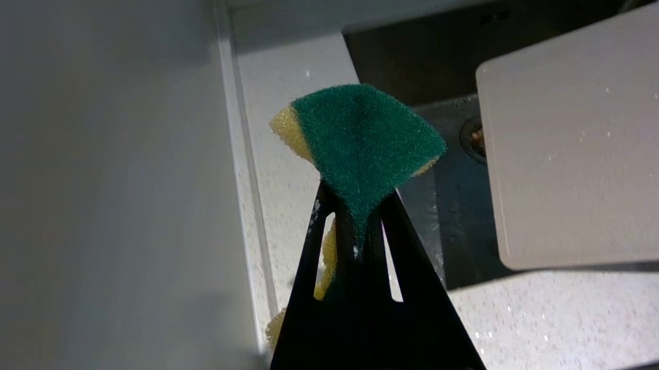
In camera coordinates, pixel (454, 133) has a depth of 735 mm.
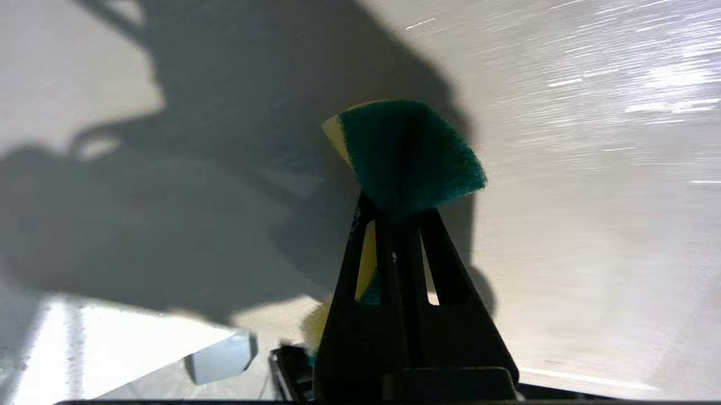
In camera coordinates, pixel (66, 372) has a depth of 279 mm.
